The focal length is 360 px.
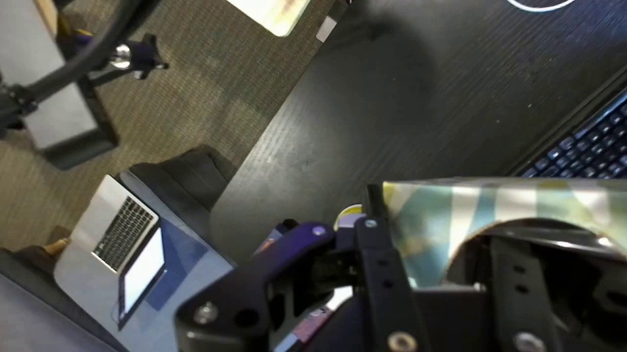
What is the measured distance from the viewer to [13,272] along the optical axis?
1.439 metres

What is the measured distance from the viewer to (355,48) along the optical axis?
0.631m

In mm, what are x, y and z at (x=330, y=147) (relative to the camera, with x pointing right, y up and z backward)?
(29, 56, -682)

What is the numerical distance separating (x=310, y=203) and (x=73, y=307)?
1.256m

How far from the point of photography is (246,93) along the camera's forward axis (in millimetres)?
1442

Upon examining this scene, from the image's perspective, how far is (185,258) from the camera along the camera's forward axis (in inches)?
45.54

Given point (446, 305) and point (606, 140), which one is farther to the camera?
point (606, 140)

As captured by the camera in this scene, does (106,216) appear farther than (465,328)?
Yes

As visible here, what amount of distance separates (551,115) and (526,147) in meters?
0.064

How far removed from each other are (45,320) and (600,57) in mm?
1830

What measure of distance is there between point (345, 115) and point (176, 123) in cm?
110.0

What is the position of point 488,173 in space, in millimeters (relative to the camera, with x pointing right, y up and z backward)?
(305, 6, -633)

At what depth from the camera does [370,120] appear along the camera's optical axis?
655 mm

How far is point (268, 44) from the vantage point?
1.374 m

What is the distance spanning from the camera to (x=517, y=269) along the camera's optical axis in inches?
3.90

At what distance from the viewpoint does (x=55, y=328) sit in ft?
4.470

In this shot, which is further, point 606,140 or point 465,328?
point 606,140

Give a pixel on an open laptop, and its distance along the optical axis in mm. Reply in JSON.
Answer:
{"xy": [124, 234], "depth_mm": 1178}
